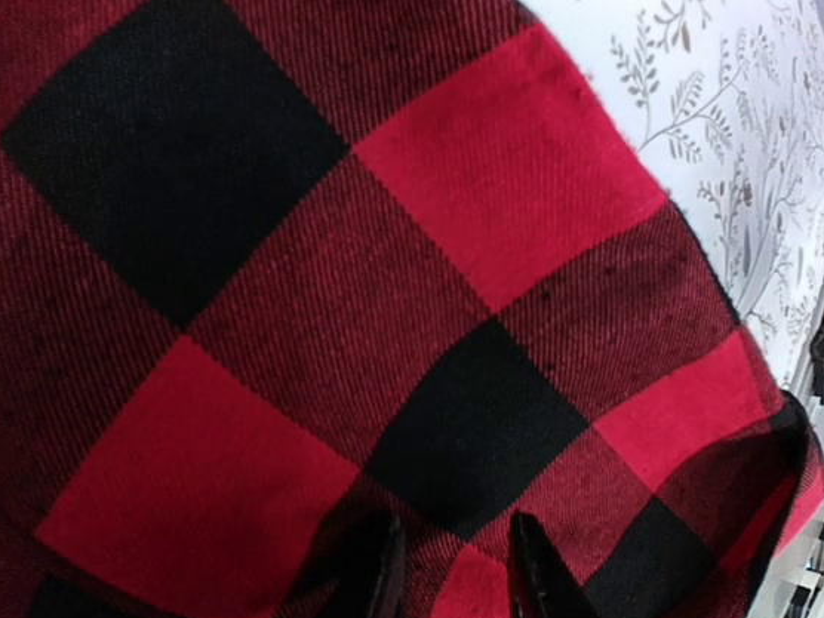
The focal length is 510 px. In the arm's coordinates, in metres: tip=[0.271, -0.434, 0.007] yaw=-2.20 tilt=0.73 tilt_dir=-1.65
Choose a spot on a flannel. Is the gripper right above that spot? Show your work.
Flannel: at (335, 258)
Spot straight below the gripper: (453, 531)
Gap right in the image ≈ -0.022 m
Gap up in the image ≈ 0.056 m
Image right, in the arm's axes = (cos(yaw), sin(yaw)) = (cos(-2.20), sin(-2.20)) = (-0.589, -0.808)
Image up, in the arm's axes = (-sin(yaw), cos(yaw)) = (0.808, -0.589)
Move = gap right × image right + gap up × image up = -0.022 × (-0.589, -0.808) + 0.056 × (0.808, -0.589) = (0.058, -0.015) m
Target = tip + move = (0.271, -0.434) + (0.058, -0.015) = (0.329, -0.449) m
Length of the move = √(0.058² + (-0.015)²) = 0.060 m
Lined up (within 0.02 m)? 0.060 ≥ 0.02, so no
